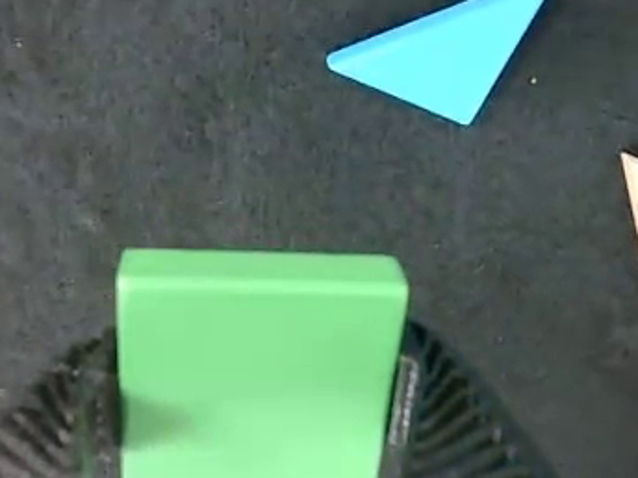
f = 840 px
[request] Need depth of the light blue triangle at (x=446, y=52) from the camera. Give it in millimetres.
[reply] The camera is 181 millimetres from the light blue triangle at (x=446, y=52).
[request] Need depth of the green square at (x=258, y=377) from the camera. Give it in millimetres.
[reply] The camera is 119 millimetres from the green square at (x=258, y=377).
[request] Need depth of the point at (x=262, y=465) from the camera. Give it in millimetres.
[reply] The camera is 127 millimetres from the point at (x=262, y=465).
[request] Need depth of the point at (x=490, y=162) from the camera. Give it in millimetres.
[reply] The camera is 199 millimetres from the point at (x=490, y=162).
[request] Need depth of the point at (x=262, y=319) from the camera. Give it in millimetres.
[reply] The camera is 115 millimetres from the point at (x=262, y=319).
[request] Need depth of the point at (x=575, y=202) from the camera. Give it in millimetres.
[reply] The camera is 204 millimetres from the point at (x=575, y=202).
